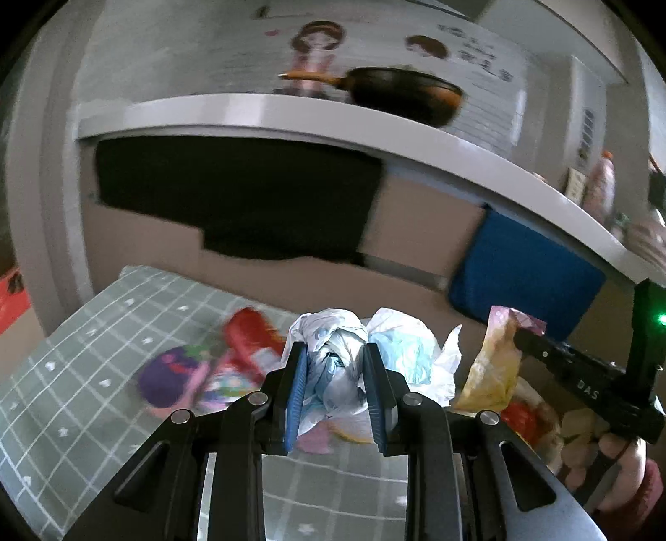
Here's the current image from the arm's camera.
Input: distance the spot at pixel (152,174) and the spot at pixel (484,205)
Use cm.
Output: roughly 58.7 centimeters
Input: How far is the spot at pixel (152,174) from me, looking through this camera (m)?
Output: roughly 0.379 meters
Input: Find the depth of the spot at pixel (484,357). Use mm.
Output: roughly 178 millimeters
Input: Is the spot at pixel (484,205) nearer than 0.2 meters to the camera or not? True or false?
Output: false
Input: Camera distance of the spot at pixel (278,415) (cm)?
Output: roughly 6.6 centimeters
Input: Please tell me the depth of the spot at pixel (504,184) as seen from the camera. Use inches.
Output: roughly 11.5 inches
